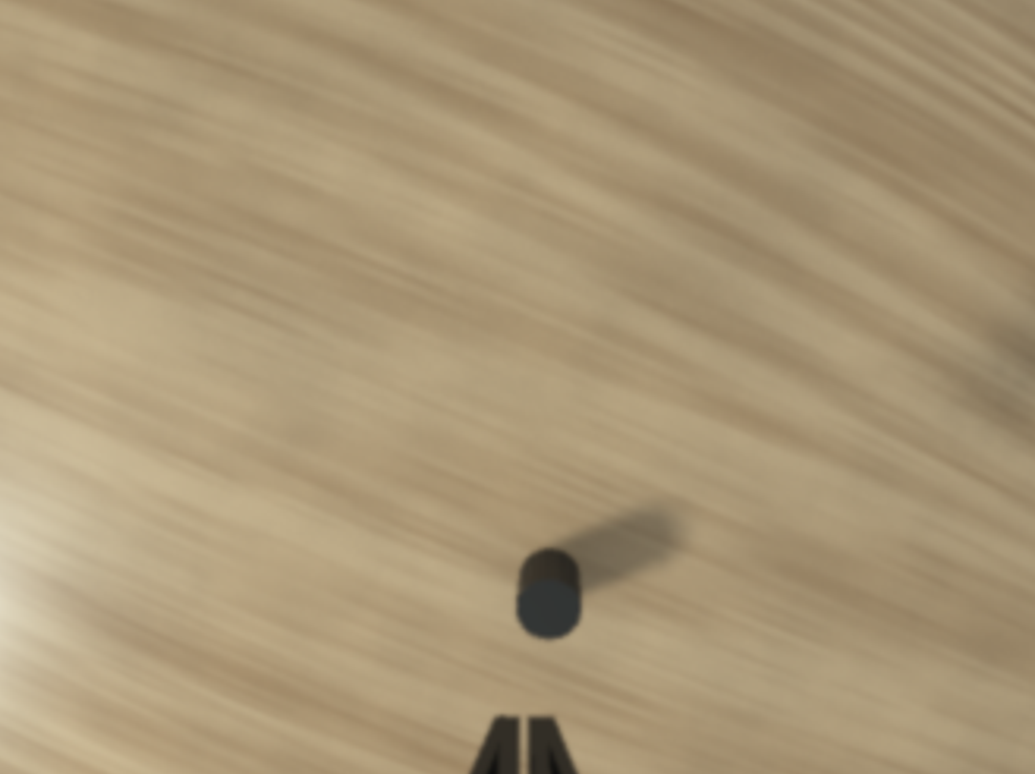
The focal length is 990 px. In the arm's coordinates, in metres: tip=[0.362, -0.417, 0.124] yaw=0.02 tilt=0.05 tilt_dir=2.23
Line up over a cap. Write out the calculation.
Cap: at (548, 593)
Going straight down, the gripper lands at: (533, 604)
Gap right in the picture: about 0.003 m
Gap up in the picture: about 0.003 m
Picture right, in the arm's axes = (cos(yaw), sin(yaw)) = (cos(0.02), sin(0.02)) = (1.000, 0.020)
Picture up, in the arm's axes = (-sin(yaw), cos(yaw)) = (-0.020, 1.000)
Move = gap right * picture right + gap up * picture up = 0.003 * (1.000, 0.020) + 0.003 * (-0.020, 1.000) = (0.003, 0.003) m
Target = tip + move = (0.362, -0.417) + (0.003, 0.003) = (0.365, -0.414) m
Distance to move = sqrt(0.003^2 + 0.003^2) = 0.004 m
Lined up already (within 0.02 m)? 0.004 < 0.02, so yes
